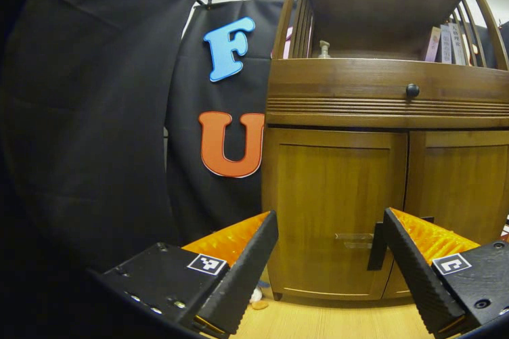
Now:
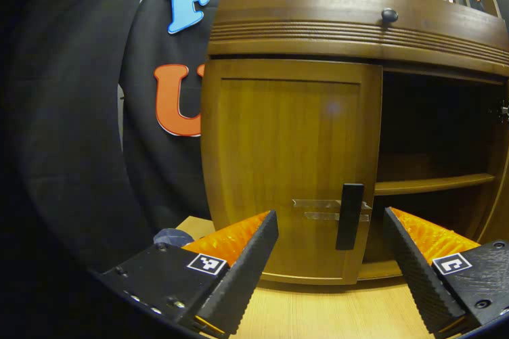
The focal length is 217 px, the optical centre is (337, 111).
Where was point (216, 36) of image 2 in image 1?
[272, 108]
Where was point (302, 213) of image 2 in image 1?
[342, 243]
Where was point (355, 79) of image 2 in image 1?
[386, 145]
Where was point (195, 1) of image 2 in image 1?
[233, 51]
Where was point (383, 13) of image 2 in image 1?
[407, 88]
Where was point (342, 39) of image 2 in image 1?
[374, 113]
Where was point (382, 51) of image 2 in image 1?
[406, 121]
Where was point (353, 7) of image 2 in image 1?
[382, 82]
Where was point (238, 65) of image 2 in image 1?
[293, 134]
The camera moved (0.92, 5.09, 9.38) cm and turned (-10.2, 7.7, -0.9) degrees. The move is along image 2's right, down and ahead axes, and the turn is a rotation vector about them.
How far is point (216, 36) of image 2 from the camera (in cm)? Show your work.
In image 1: (272, 108)
Lens distortion: too large to triangulate
Depth by eye ≈ 27.2 cm
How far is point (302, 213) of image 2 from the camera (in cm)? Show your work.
In image 1: (342, 243)
Lens distortion: too large to triangulate
Depth by eye ≈ 29.7 cm
